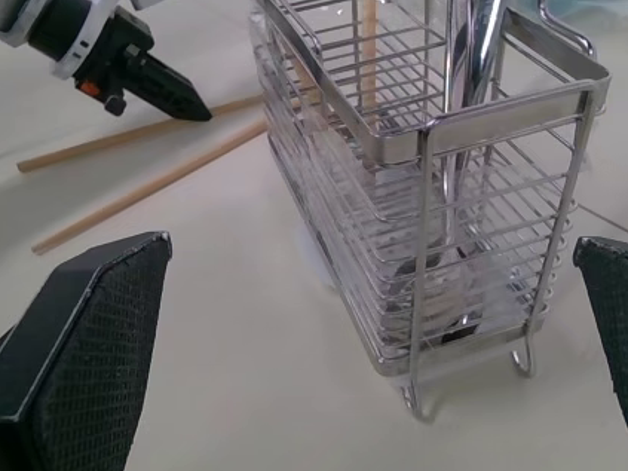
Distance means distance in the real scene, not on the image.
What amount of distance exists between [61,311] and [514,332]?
24.2 centimetres

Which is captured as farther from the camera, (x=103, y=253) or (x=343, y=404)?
(x=343, y=404)

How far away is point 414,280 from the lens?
0.731ft

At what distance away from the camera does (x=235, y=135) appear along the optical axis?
43.6cm

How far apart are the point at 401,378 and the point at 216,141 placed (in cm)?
24.3

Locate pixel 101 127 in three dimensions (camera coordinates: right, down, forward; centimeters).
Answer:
(-17.3, -8.9, 46.9)

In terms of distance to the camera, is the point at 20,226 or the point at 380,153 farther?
the point at 20,226

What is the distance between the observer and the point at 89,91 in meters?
0.415

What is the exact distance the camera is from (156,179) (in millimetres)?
411

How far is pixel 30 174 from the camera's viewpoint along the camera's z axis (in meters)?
0.428

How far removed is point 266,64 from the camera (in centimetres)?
31.5

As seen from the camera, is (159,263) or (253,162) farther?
(253,162)

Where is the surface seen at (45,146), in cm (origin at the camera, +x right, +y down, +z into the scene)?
(-21.4, -7.1, 45.6)

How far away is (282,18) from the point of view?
0.783ft

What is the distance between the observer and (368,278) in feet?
0.750

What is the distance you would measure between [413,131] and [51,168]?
34.5 cm

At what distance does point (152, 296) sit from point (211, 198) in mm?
304
